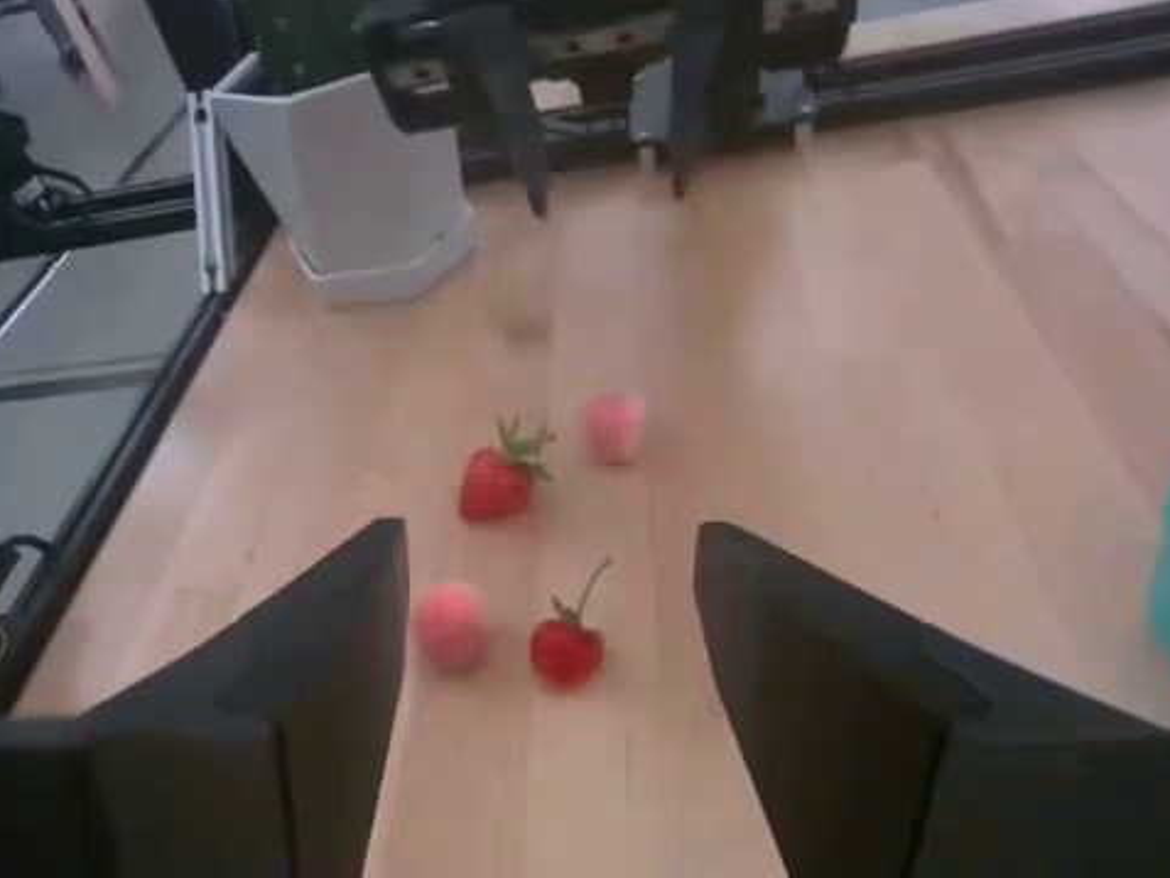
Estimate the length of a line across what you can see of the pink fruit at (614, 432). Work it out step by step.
Physical size ≈ 3.2 cm
Opposite edges: (614, 396), (614, 464)
Size in pixels = 464 − 396 = 68 px
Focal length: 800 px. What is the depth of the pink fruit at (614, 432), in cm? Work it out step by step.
Depth = focal length × physical size / size in pixels = 800 × 3.2 / 68 = 37.6 cm
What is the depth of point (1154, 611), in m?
0.269
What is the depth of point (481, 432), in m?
0.416
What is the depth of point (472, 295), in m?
0.513
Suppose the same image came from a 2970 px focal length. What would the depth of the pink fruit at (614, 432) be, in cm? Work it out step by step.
Depth = focal length × physical size / size in pixels = 2970 × 3.2 / 68 = 139.8 cm
